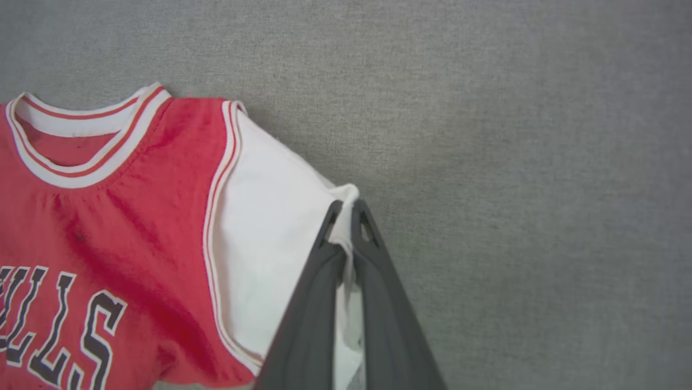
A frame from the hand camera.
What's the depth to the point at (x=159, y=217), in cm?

16.8

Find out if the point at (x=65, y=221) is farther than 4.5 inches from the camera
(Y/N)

Y

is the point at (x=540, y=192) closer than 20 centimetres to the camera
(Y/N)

Y

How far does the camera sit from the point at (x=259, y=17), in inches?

7.1

